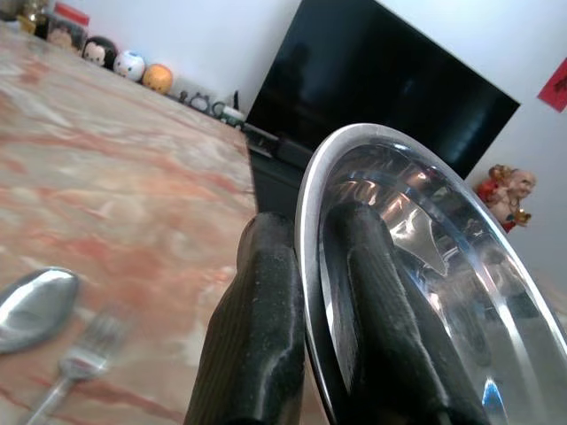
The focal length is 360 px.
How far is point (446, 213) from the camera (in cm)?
17.2
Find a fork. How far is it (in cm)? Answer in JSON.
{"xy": [75, 363], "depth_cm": 21.2}
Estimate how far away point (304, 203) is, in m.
0.087
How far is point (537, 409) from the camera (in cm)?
14.8
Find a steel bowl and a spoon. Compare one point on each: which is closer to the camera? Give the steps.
Steel bowl: pixel (425, 266), depth ≈ 17.4 cm
Spoon: pixel (31, 305), depth ≈ 21.4 cm
Compare the depths: 17.4 < 21.4
Closer: steel bowl
